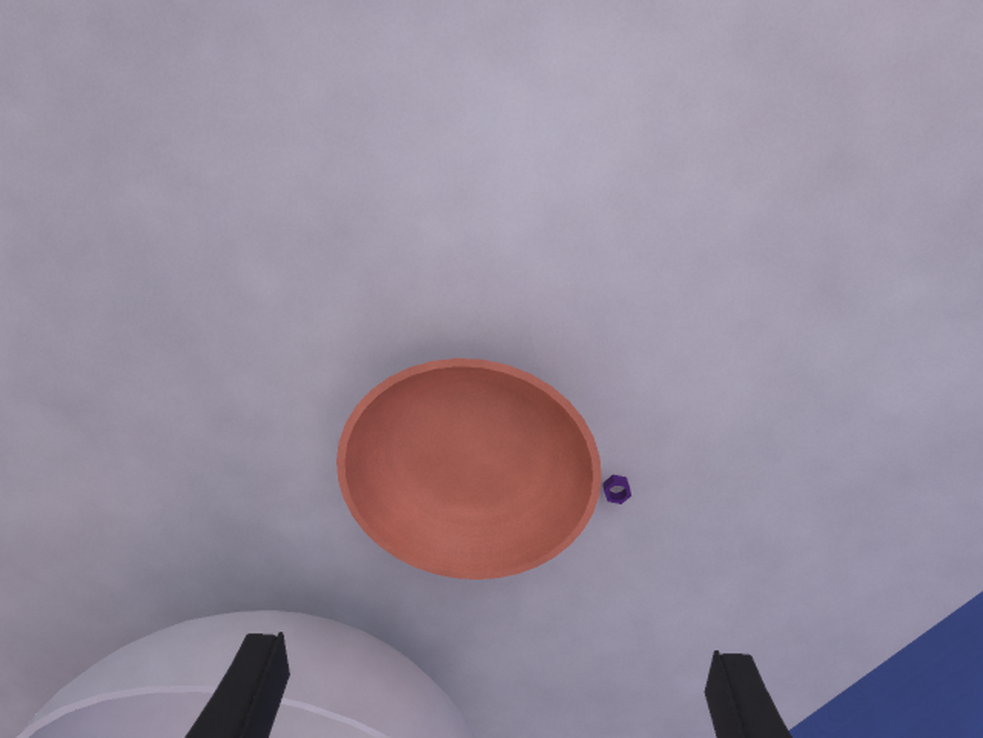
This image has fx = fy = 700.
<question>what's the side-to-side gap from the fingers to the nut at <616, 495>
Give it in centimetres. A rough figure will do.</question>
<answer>Around 4 centimetres right.</answer>
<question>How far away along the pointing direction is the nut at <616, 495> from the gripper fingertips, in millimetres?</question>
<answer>About 126 millimetres along the axis.</answer>
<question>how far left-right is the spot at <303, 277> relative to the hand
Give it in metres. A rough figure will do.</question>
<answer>From here, 0.07 metres left.</answer>
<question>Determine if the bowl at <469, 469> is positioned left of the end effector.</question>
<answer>Yes.</answer>
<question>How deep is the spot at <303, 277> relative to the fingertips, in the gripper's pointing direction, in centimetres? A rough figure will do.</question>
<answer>Around 13 centimetres forward.</answer>
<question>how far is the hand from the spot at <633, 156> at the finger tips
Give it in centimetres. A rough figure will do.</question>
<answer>Close to 15 centimetres.</answer>
